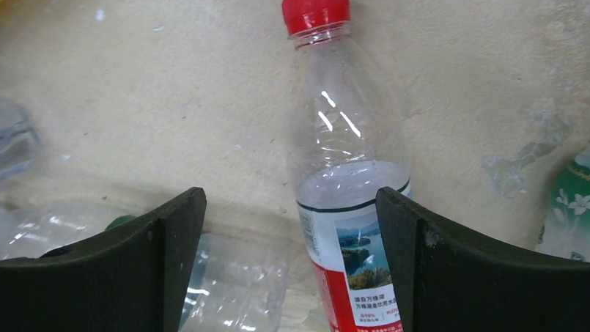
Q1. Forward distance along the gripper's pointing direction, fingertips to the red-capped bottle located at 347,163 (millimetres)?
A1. 13 millimetres.

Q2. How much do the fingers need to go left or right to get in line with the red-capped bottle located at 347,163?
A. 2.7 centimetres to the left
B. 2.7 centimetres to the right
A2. B

